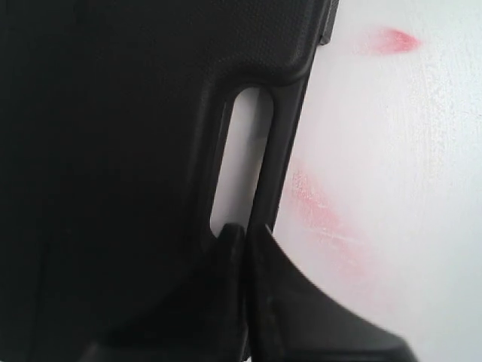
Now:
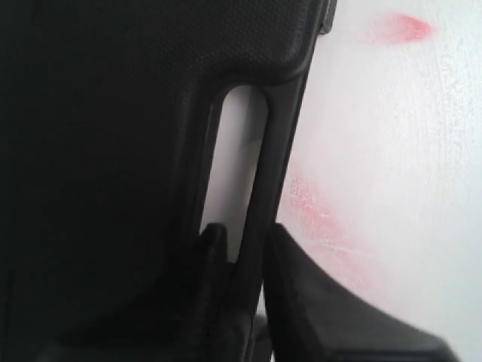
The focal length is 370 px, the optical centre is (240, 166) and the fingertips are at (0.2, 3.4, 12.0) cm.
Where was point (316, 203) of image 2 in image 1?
[315, 194]
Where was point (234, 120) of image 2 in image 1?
[244, 118]
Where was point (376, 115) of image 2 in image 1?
[369, 117]
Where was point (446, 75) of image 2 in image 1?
[430, 82]
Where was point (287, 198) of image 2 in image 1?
[289, 190]
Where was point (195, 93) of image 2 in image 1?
[212, 91]
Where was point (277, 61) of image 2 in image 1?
[282, 65]
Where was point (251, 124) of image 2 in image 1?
[259, 122]
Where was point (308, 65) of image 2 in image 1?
[309, 69]
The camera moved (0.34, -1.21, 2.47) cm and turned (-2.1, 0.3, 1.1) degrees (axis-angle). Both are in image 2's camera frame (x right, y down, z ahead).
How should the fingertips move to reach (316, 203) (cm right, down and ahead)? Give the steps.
In image 1: (315, 194)
Lens distortion: small
With the camera's turn undone = (315, 194) rotated by (2.1, -0.3, -1.1) degrees = (313, 179)
Disparity in y = 179 − 203 = -24 px
Pixels from centre = 179 − 166 = 13 px
Depth = (focal length × move down − pixels from centre × move ahead) / disparity = (370 × (-1.21) − 13 × 2.47) / (-24) = (-447.7 − 32.11) / (-24) = -479.81 / (-24) = 20.0 cm
Right of the camera = (x − centre x) × depth / focal length = (316 − 240) × 20.0 / 370 = 4.1 cm
Down from the camera = (y − centre y) × depth / focal length = (203 − 166) × 20.0 / 370 = 2.0 cm
From the fingertips = (right, down, depth) − fingertips = (4.1, 2.0, 20.0) − (0.2, 3.4, 12.0) = (3.9, -1.4, 8.0) cm
Would closing now pinch that exact spot? no
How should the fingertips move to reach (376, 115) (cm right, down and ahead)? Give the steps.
In image 1: (369, 117)
Lens distortion: small
With the camera's turn undone = (369, 117) rotated by (2.1, -0.3, -1.1) degrees = (366, 101)
Disparity in y = 101 − 115 = -14 px
Pixels from centre = 101 − 166 = -65 px
Depth = (focal length × move down − pixels from centre × move ahead) / disparity = (370 × (-1.21) − (-65) × 2.47) / (-14) = (-447.7 − (-160.55)) / (-14) = -287.15 / (-14) = 20.5 cm
Right of the camera = (x − centre x) × depth / focal length = (376 − 240) × 20.5 / 370 = 7.5 cm
Down from the camera = (y − centre y) × depth / focal length = (115 − 166) × 20.5 / 370 = -2.8 cm
From the fingertips = (right, down, depth) − fingertips = (7.5, -2.8, 20.5) − (0.2, 3.4, 12.0) = (7.3, -6.2, 8.5) cm
Would closing now pinch that exact spot? no
